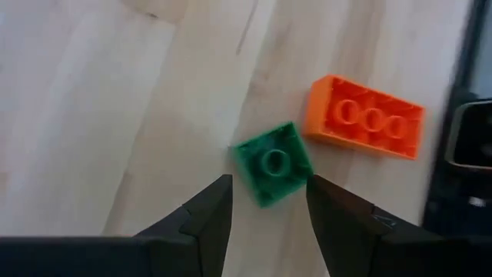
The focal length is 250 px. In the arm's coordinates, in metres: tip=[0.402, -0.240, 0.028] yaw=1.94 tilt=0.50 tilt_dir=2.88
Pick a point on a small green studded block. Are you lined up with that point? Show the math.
Small green studded block: at (274, 162)
Going straight down, the gripper lands at: (262, 181)
Gap right in the picture ≈ 0.005 m
Gap up in the picture ≈ 0.009 m
Picture right, in the arm's axes = (cos(yaw), sin(yaw)) = (cos(1.94), sin(1.94)) = (-0.361, 0.933)
Picture up, in the arm's axes = (-sin(yaw), cos(yaw)) = (-0.933, -0.361)
Move = gap right * picture right + gap up * picture up = 0.005 * (-0.361, 0.933) + 0.009 * (-0.933, -0.361) = (-0.010, 0.001) m
Target = tip + move = (0.402, -0.240) + (-0.010, 0.001) = (0.392, -0.239) m
Distance to move = sqrt((-0.010)^2 + 0.001^2) = 0.010 m
Lined up (within 0.02 m)? 0.010 < 0.02, so yes
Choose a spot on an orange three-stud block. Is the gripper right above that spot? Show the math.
Orange three-stud block: at (365, 118)
Going straight down, the gripper lands at: (262, 181)
Gap right in the picture ≈ 0.059 m
Gap up in the picture ≈ 0.032 m
Picture right, in the arm's axes = (cos(yaw), sin(yaw)) = (cos(1.94), sin(1.94)) = (-0.361, 0.933)
Picture up, in the arm's axes = (-sin(yaw), cos(yaw)) = (-0.933, -0.361)
Move = gap right * picture right + gap up * picture up = 0.059 * (-0.361, 0.933) + 0.032 * (-0.933, -0.361) = (-0.051, 0.043) m
Target = tip + move = (0.402, -0.240) + (-0.051, 0.043) = (0.351, -0.197) m
Distance to move = sqrt((-0.051)^2 + 0.043^2) = 0.067 m
Lined up (within 0.02 m)? 0.067 >= 0.02, so no
